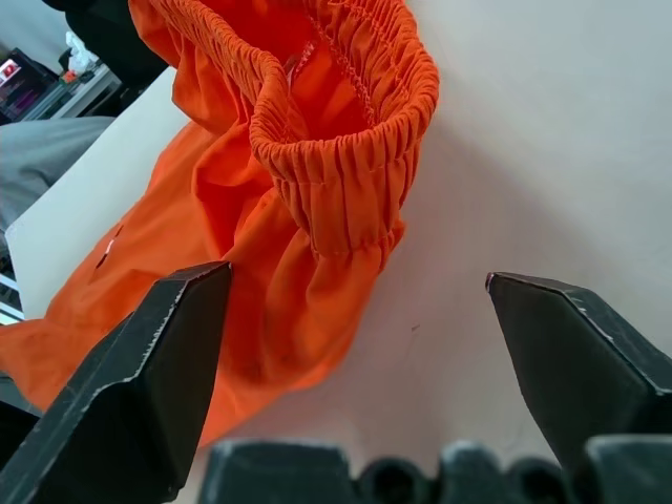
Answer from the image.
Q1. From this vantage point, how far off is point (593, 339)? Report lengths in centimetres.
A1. about 7 centimeters

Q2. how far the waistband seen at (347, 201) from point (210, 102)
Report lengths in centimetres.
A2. about 13 centimeters

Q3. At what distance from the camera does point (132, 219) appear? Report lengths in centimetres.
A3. about 30 centimeters

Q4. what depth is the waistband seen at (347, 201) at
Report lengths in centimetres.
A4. about 9 centimeters

